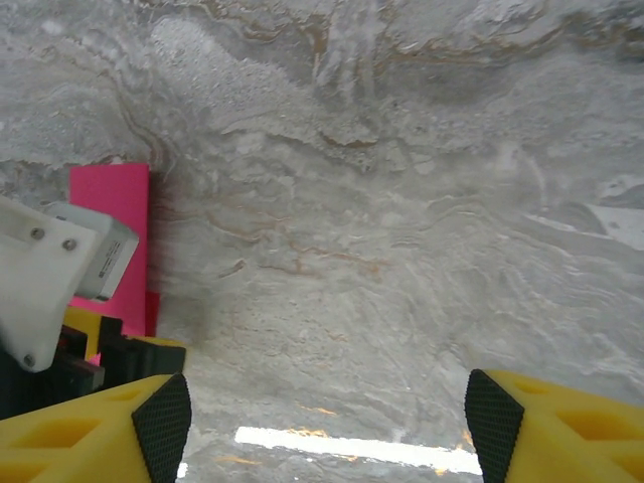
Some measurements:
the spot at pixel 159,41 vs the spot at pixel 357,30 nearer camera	the spot at pixel 357,30
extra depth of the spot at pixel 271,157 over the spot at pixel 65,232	9.3 centimeters
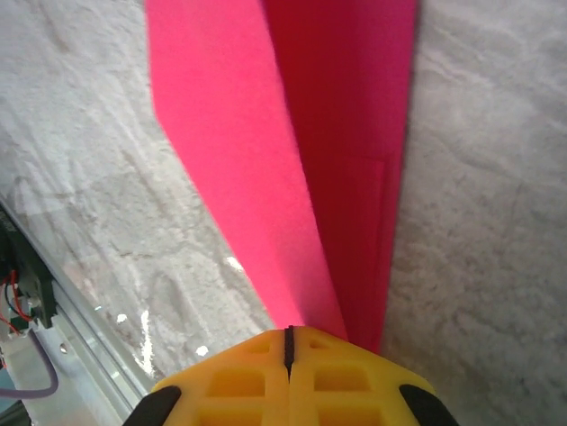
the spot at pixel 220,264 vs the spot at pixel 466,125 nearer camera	the spot at pixel 466,125
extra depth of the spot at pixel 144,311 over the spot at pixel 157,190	4.2 centimeters
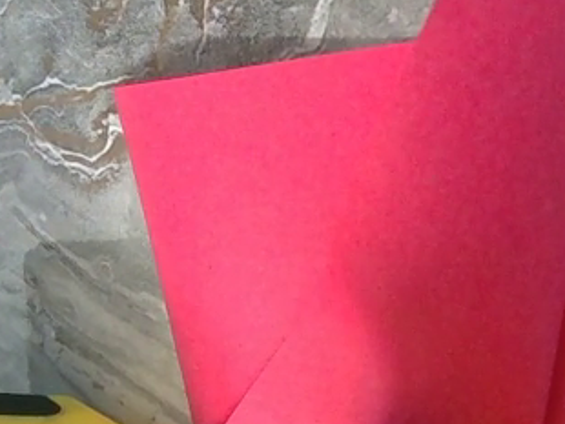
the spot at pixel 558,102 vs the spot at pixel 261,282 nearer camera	the spot at pixel 558,102
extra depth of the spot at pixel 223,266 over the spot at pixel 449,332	2.2 centimeters
